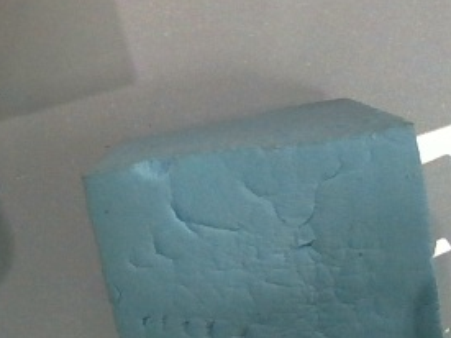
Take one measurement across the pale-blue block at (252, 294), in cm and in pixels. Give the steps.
Real span ≈ 5.4 cm
Edges: (116, 316), (434, 267)
Span in pixels = √((434 − 116)² + (316 − 267)²) = 322 px
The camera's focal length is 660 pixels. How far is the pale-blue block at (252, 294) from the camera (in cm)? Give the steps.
Distance from the camera = focal length × real span ÷ span in pixels = 660 × 5.4 ÷ 322 = 11.1 cm
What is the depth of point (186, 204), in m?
0.110
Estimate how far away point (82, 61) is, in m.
0.169
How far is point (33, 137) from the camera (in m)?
0.172
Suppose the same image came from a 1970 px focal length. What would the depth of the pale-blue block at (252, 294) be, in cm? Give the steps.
Distance from the camera = focal length × real span ÷ span in pixels = 1970 × 5.4 ÷ 322 = 33.0 cm
